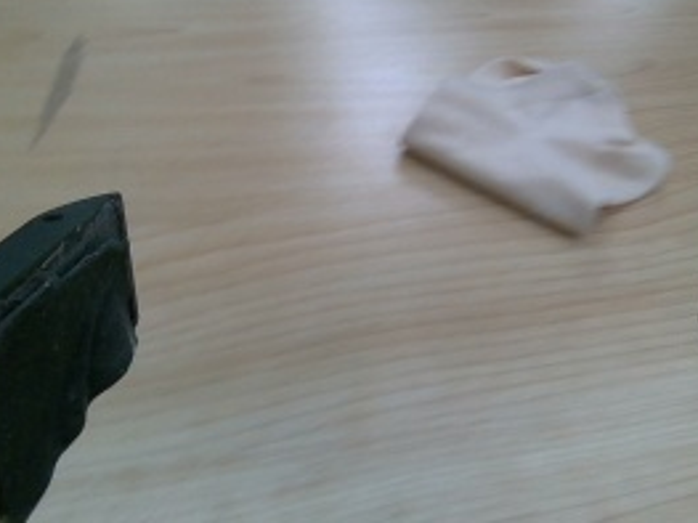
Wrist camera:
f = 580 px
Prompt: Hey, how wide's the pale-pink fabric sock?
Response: Width-wise, the pale-pink fabric sock comes in at 0.093 m.

